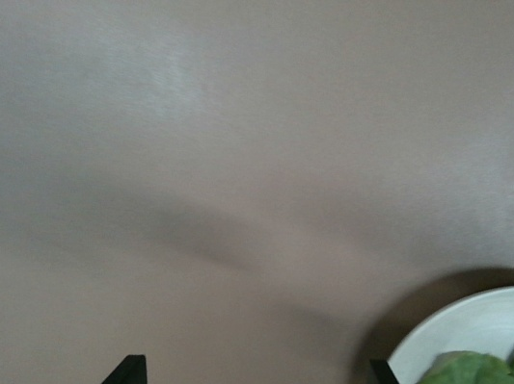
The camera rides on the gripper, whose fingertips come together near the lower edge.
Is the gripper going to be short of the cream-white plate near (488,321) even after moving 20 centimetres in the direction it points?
No.
